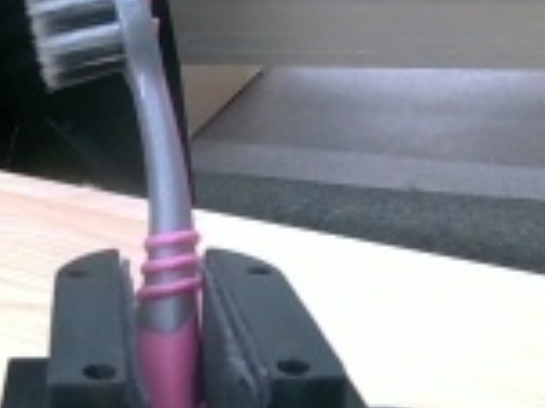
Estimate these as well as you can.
Query: Depth check: is the point at <265, 211> in front of the point at <438, 377> from the camera's point of view? Answer yes or no.
Result: No
Query: How far apart, point to point, are the point at <438, 377> and the point at <265, 211> in m? Just the number.
Result: 1.32
Query: The point at <200, 99>: how much farther than the point at <160, 167> in m? Just the number.
Result: 1.86
